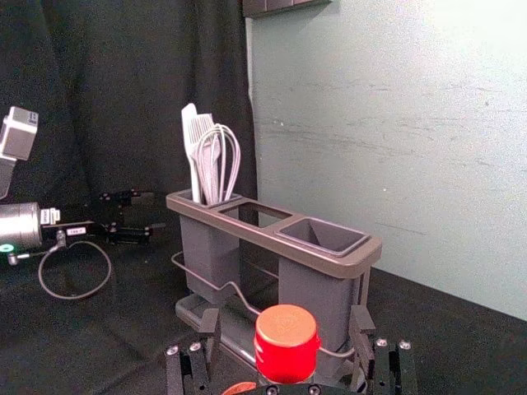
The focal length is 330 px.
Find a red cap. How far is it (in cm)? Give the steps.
Pixel: (286, 342)
Edges: (254, 344), (319, 344)
Size in the image = 319 - 254 = 65 px
Physical size: about 2.6 cm
Distance from the camera = focal length * physical size / size in the image = 330 * 2.6 / 65 = 13.2 cm
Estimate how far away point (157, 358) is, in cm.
35.0
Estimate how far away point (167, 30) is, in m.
0.849
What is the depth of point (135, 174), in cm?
91.8
